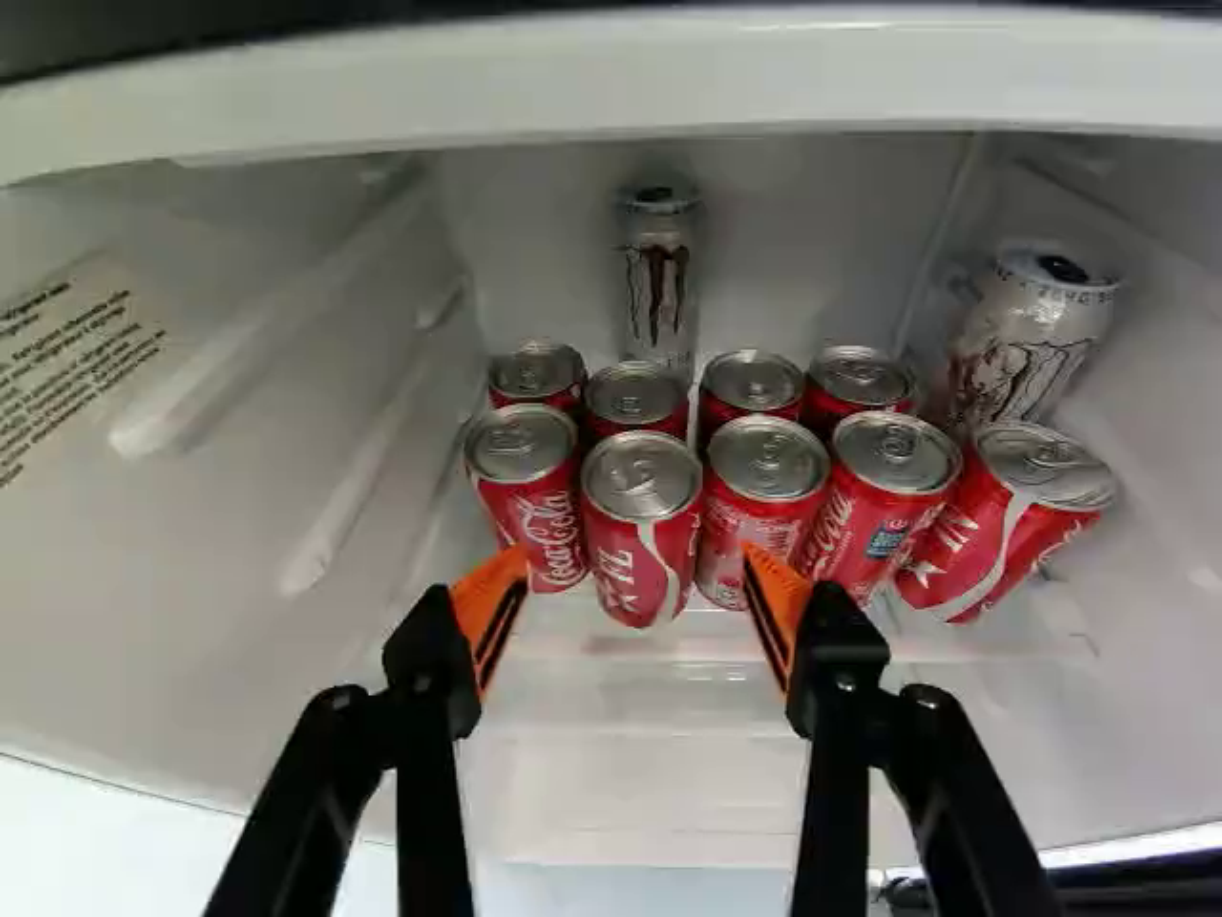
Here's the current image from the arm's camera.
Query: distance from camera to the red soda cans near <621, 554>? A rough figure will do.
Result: 20 cm
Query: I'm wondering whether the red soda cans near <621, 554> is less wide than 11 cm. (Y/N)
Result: Y
